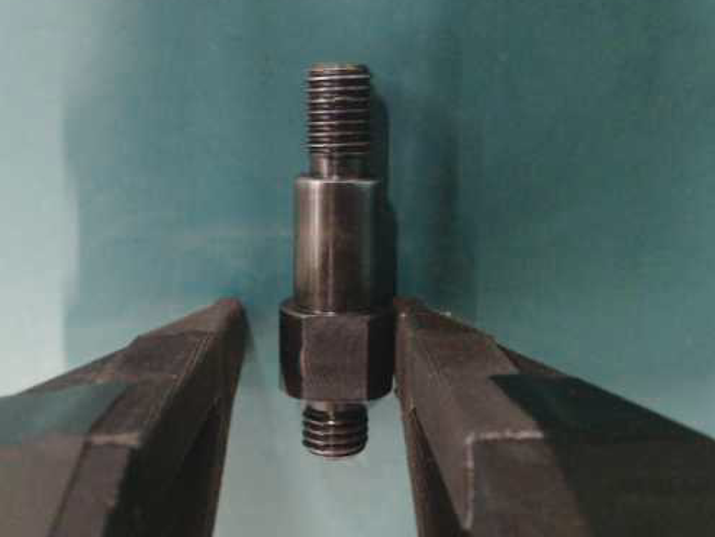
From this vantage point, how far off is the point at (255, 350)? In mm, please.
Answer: 168
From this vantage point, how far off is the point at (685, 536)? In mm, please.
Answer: 70
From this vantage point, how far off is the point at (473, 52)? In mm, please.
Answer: 140
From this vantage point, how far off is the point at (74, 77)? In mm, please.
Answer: 142
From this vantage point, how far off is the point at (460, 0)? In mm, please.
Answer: 137
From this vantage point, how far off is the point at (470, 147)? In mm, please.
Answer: 146
